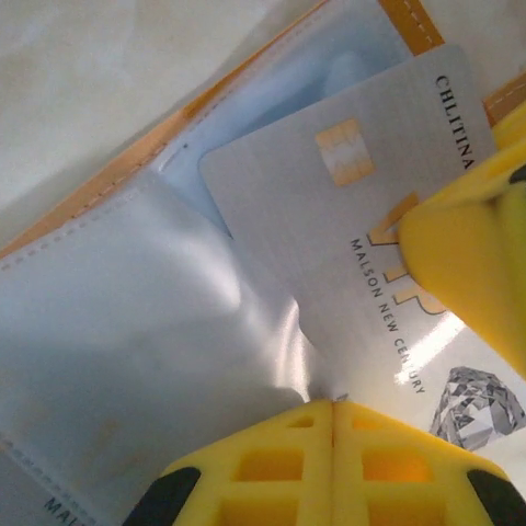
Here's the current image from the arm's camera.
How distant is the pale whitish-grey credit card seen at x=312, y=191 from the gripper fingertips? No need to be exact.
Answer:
roughly 2 inches
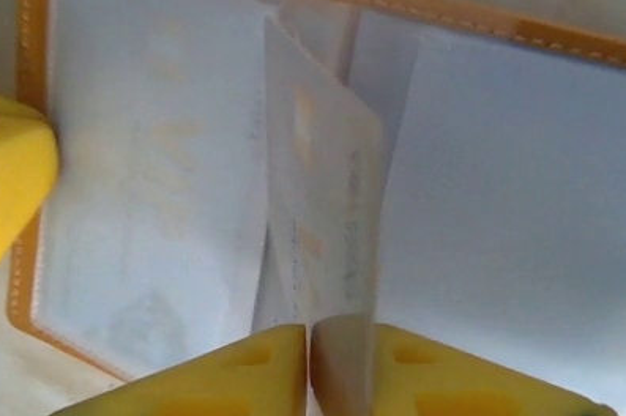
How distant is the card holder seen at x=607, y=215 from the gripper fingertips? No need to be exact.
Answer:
roughly 2 inches
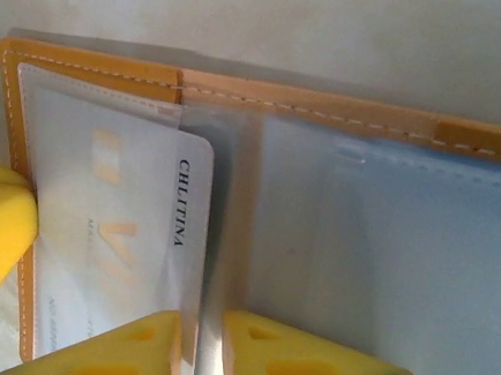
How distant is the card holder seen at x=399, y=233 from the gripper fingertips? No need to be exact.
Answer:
roughly 2 inches
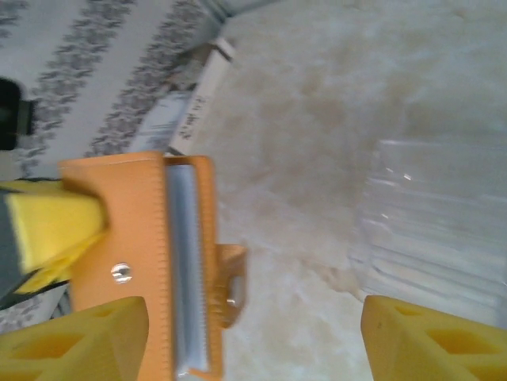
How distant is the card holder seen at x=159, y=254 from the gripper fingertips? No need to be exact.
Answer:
roughly 2 inches
